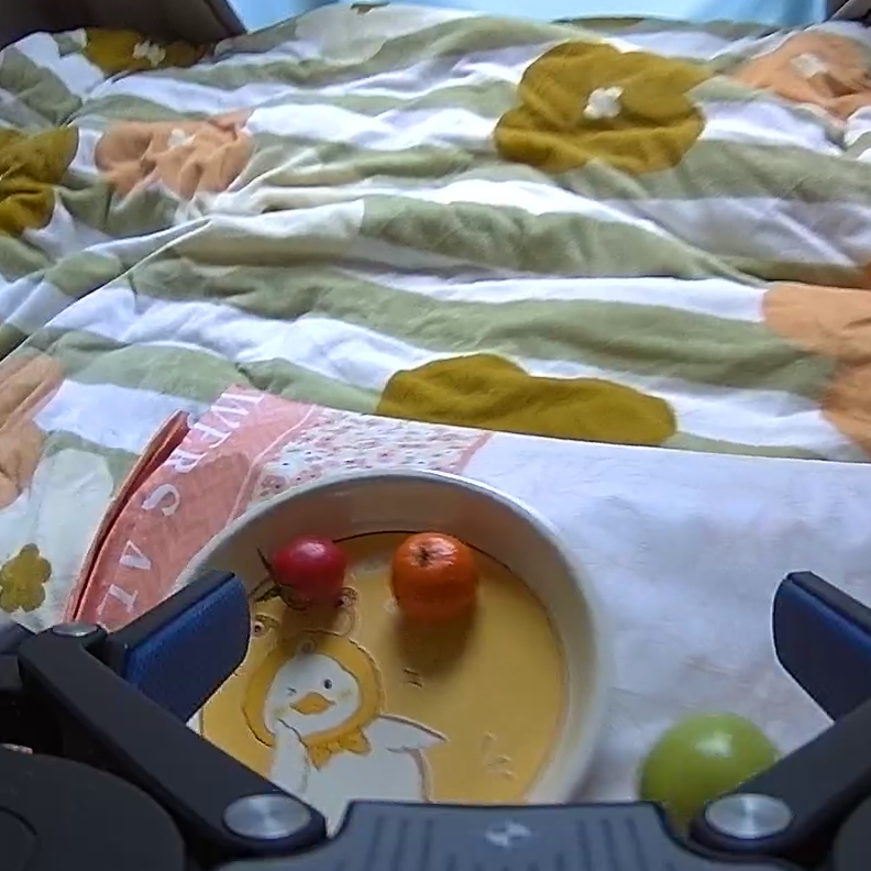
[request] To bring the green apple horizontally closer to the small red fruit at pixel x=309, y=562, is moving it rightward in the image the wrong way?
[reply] yes
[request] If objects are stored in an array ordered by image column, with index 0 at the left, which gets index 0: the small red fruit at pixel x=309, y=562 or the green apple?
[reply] the small red fruit
